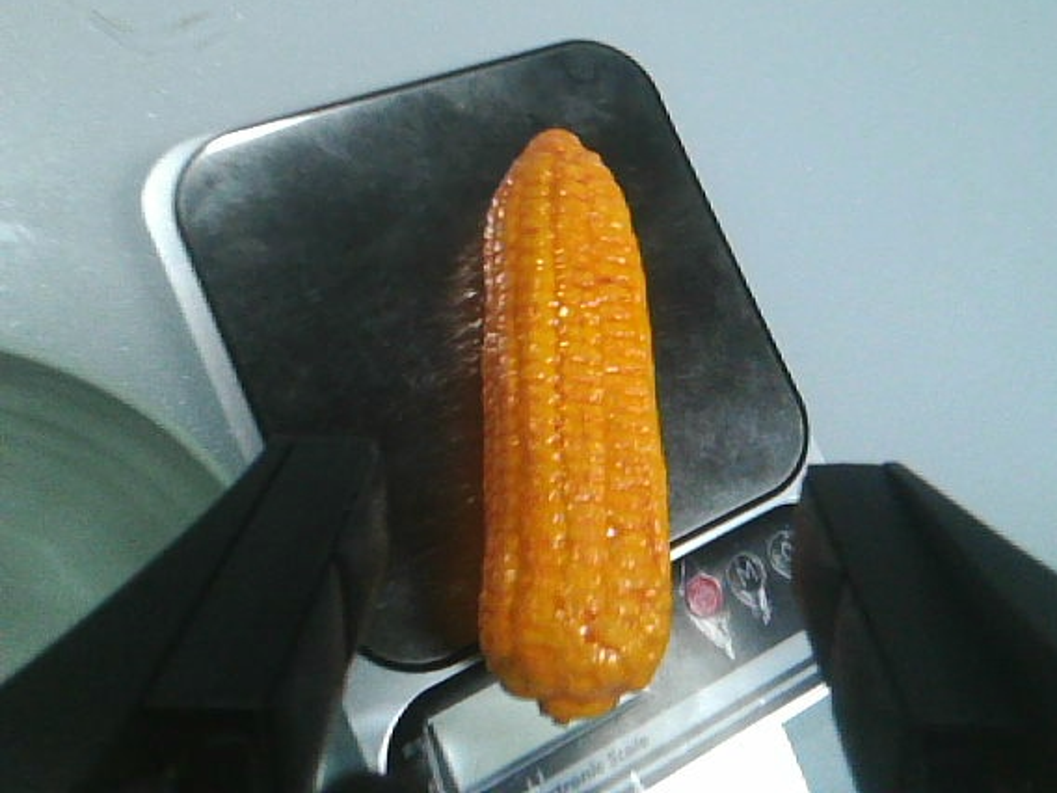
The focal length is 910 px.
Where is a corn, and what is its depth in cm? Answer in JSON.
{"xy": [572, 412], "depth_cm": 19.6}
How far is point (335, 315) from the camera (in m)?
0.224
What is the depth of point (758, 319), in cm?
25.9
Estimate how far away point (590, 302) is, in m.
0.204
